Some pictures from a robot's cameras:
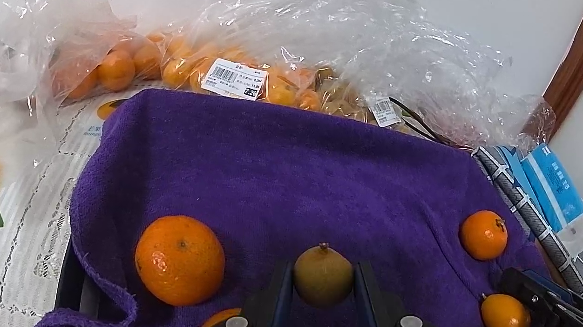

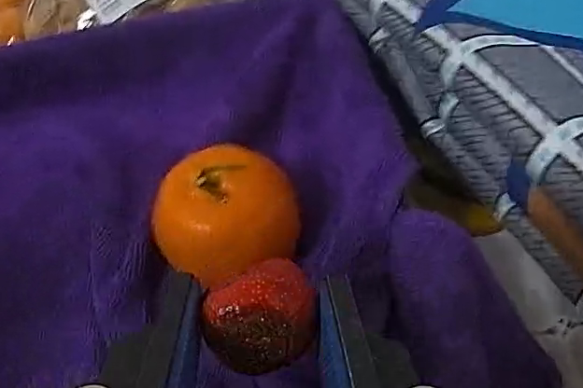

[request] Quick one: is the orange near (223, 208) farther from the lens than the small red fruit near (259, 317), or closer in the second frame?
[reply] farther
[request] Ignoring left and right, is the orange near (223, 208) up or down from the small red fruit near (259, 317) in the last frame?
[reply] up
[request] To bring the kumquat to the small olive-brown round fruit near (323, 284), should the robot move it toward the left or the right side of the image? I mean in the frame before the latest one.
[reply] left
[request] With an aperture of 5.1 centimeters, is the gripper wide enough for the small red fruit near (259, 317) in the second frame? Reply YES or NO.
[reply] YES
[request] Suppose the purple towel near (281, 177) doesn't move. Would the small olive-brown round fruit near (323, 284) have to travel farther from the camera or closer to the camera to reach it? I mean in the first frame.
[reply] farther
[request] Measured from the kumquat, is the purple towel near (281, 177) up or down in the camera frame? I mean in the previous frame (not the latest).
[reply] up
